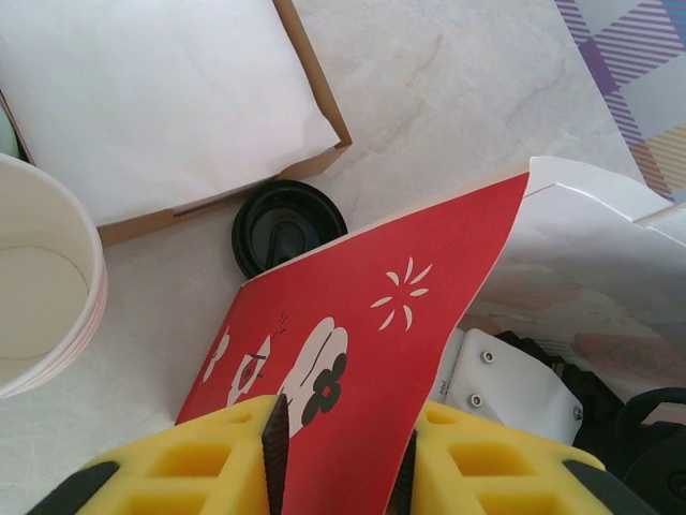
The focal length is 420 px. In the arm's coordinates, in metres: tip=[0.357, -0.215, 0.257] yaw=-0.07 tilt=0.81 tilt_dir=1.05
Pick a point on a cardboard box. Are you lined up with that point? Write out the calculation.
Cardboard box: pixel (115, 233)
Going straight down, the gripper lands at: (340, 418)
Offset right in the image ≈ -0.065 m
Offset up in the image ≈ 0.097 m
Image right, in the arm's axes = (cos(yaw), sin(yaw)) = (cos(-0.07), sin(-0.07)) = (0.998, -0.070)
Image up, in the arm's axes = (-sin(yaw), cos(yaw)) = (0.070, 0.998)
Move = offset right × image right + offset up × image up = -0.065 × (0.998, -0.070) + 0.097 × (0.070, 0.998) = (-0.058, 0.101) m
Goal = tip + move = (0.357, -0.215) + (-0.058, 0.101) = (0.299, -0.114) m
Distance to move = √((-0.058)² + 0.101²) = 0.116 m
Lined up (within 0.02 m)? 0.116 ≥ 0.02, so no
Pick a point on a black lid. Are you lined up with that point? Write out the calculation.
Black lid: pixel (286, 219)
Going straight down, the gripper lands at: (340, 418)
Offset right in the image ≈ 0.053 m (measured in the arm's xy plane; from this camera angle, the point appears left of the landing spot)
Offset up in the image ≈ 0.125 m
Image right, in the arm's axes = (cos(yaw), sin(yaw)) = (cos(-0.07), sin(-0.07)) = (0.998, -0.070)
Image up, in the arm's axes = (-sin(yaw), cos(yaw)) = (0.070, 0.998)
Move = offset right × image right + offset up × image up = 0.053 × (0.998, -0.070) + 0.125 × (0.070, 0.998) = (0.062, 0.121) m
Goal = tip + move = (0.357, -0.215) + (0.062, 0.121) = (0.419, -0.094) m
Distance to move = √(0.062² + 0.121²) = 0.136 m
Lined up (within 0.02 m)? 0.136 ≥ 0.02, so no
